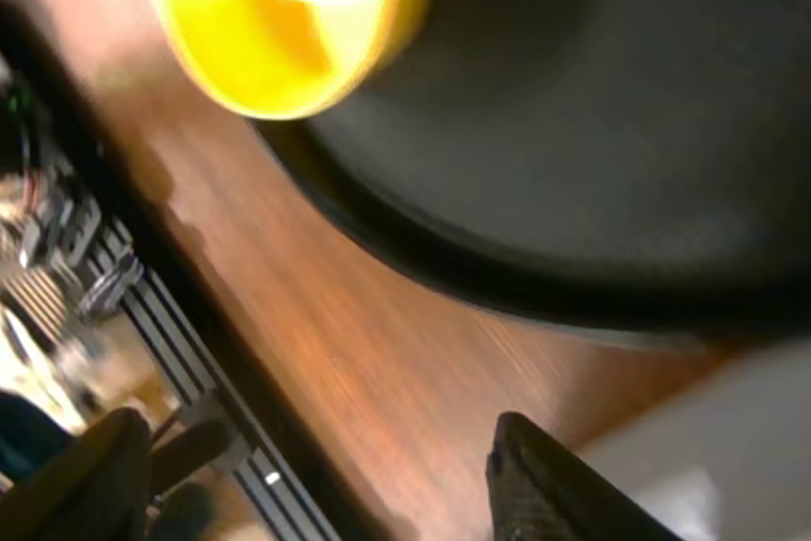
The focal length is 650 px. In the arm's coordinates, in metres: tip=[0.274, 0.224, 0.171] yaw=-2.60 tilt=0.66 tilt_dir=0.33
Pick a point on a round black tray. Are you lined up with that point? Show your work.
Round black tray: at (647, 149)
Going straight down, the gripper lands at: (622, 185)
Error right in the picture: about 0.006 m
Error up in the picture: about 0.014 m
Picture right, in the arm's axes = (cos(yaw), sin(yaw)) = (cos(-2.60), sin(-2.60)) = (-0.857, -0.516)
Picture up, in the arm's axes = (-sin(yaw), cos(yaw)) = (0.516, -0.857)
Move = error right * picture right + error up * picture up = 0.006 * (-0.857, -0.516) + 0.014 * (0.516, -0.857) = (0.002, -0.015) m
Target = tip + move = (0.274, 0.224) + (0.002, -0.015) = (0.276, 0.209) m
Distance to move = sqrt(0.002^2 + (-0.015)^2) = 0.015 m
Lined up (within 0.02 m)? 0.015 < 0.02, so yes
